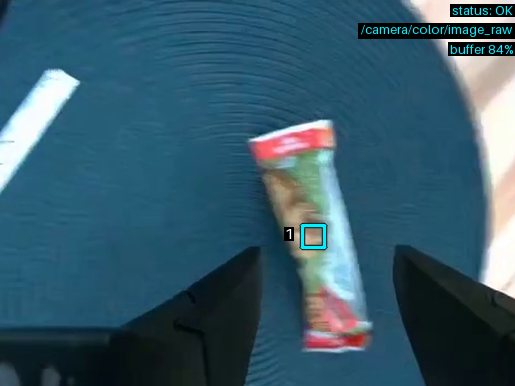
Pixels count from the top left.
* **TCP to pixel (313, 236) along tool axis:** 0.077 m
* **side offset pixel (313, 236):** 0.003 m to the left
